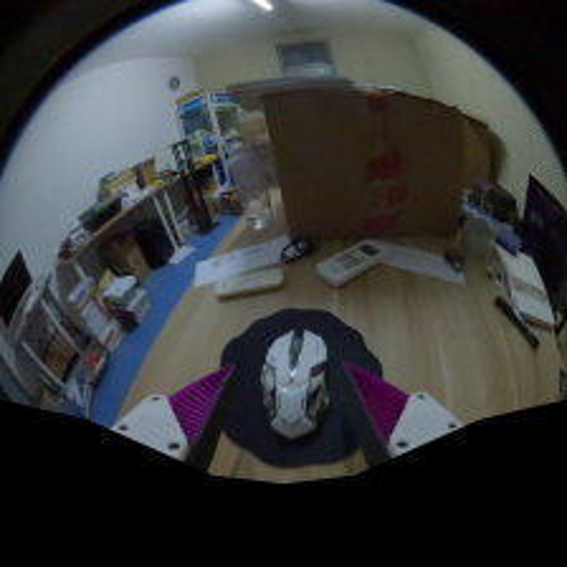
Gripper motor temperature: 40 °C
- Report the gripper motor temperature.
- 40 °C
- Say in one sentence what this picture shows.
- A gripper is held over a desk with a computer mouse on a dark pad between its jaws, in a cluttered room.
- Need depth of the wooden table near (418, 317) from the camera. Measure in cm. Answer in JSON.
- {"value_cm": 27}
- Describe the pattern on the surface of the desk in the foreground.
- It has a light wood-grain pattern.
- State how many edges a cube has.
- A cube has twelve edges.
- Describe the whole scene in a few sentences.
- A fisheye view shows a desk with a white mouse on a dark scalloped pad, with remote-like devices, papers and a big cardboard box behind it. On the left, a blue floor runs past cluttered desks and shelves. The room has pale walls and a light on the ceiling.
